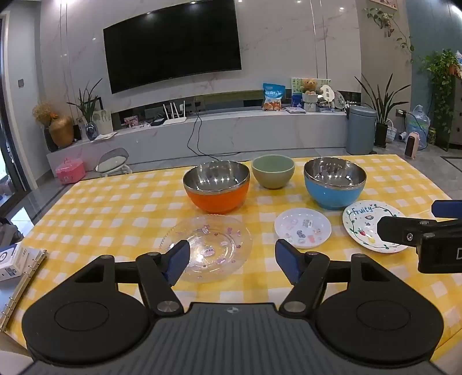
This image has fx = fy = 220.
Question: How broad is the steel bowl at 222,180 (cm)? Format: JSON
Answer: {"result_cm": 11.1}

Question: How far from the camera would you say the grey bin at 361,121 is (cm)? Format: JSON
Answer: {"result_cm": 137.6}

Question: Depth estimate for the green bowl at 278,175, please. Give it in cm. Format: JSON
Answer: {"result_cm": 42.2}

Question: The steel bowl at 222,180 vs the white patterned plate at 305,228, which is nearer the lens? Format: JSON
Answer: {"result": "white patterned plate"}

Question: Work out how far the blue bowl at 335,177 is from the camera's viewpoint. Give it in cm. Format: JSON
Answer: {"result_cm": 40.1}

